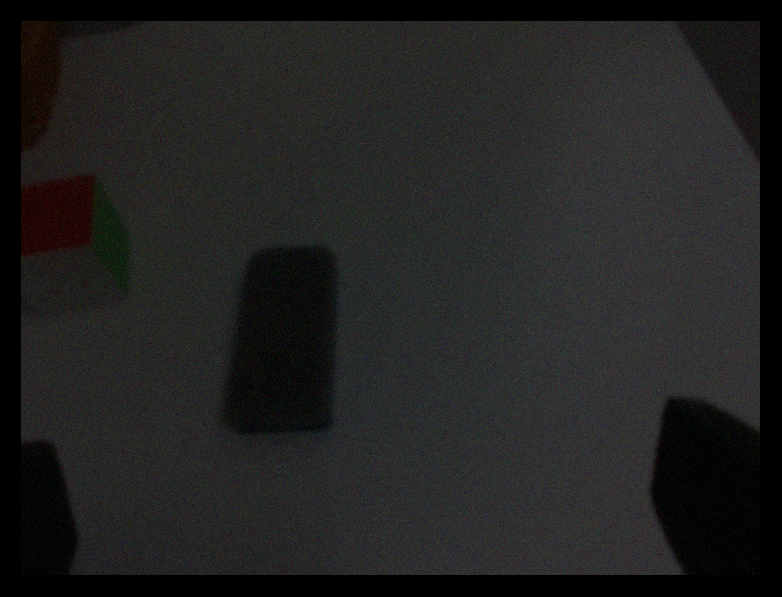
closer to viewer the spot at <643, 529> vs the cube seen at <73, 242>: the spot at <643, 529>
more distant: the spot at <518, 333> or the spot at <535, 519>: the spot at <518, 333>
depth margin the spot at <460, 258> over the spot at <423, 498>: 2 in
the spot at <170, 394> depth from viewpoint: 12 in
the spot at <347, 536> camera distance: 11 in
